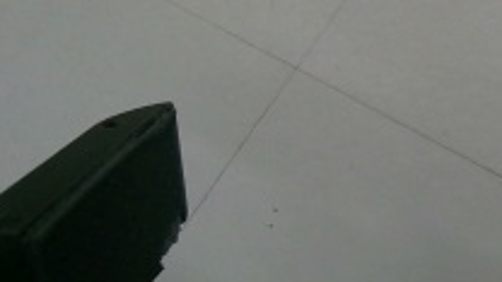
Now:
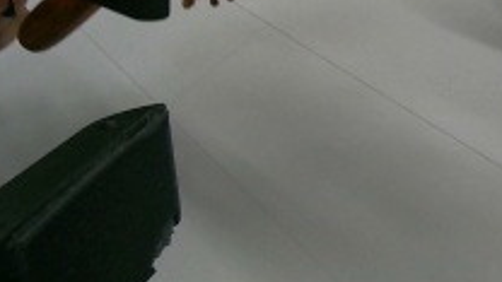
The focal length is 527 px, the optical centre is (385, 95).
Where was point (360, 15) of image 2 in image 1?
out of view
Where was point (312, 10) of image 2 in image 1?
out of view
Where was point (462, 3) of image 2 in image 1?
out of view
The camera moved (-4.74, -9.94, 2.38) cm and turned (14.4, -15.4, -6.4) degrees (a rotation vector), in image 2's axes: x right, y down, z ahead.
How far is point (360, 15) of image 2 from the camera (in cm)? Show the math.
In image 1: out of view, so can't triangulate
Estimated depth ~ 35.6 cm
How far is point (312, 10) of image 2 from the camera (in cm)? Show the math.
In image 1: out of view, so can't triangulate
Estimated depth ~ 37.3 cm
